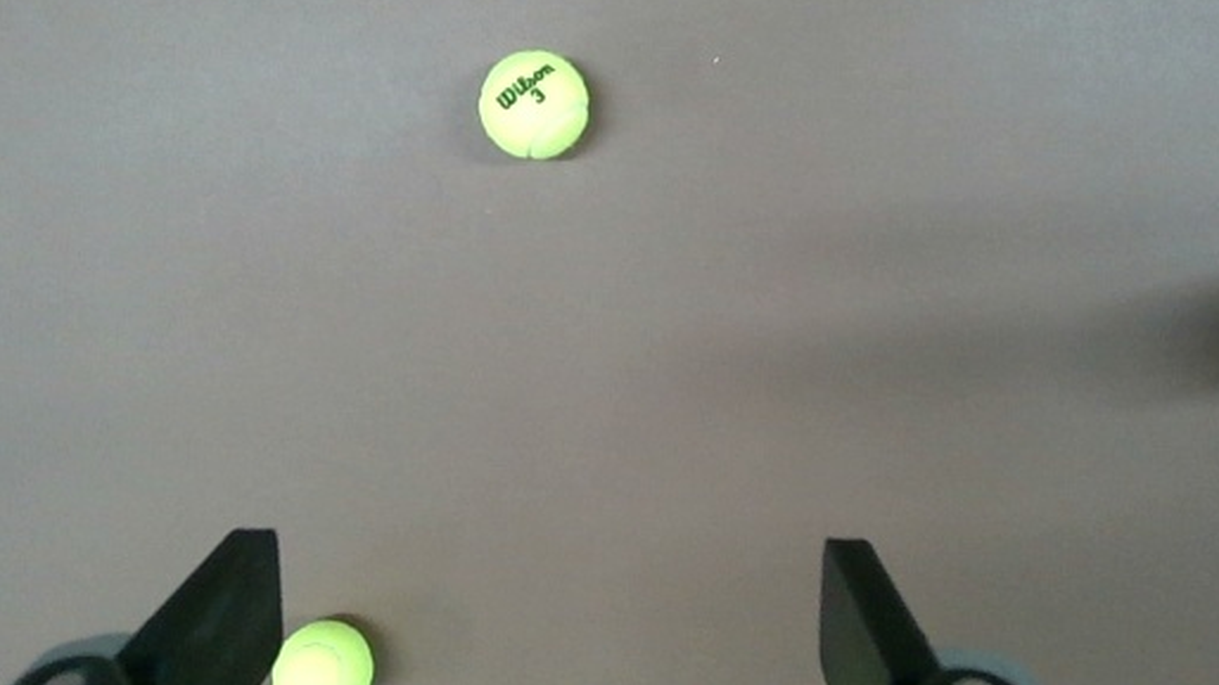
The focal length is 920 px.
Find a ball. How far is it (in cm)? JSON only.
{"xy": [532, 103], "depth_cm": 55.8}
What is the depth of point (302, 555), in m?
0.663
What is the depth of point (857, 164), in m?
0.618
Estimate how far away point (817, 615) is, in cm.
65.5
